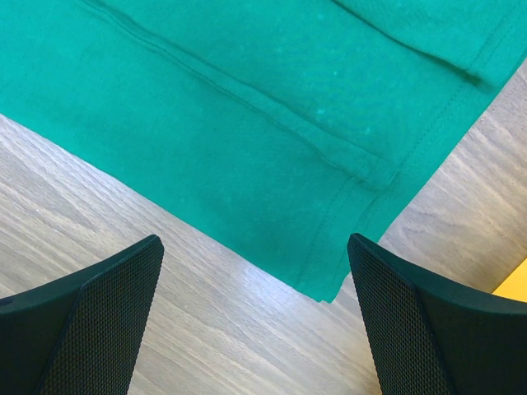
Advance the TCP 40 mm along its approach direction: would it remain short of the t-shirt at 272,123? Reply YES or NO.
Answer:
YES
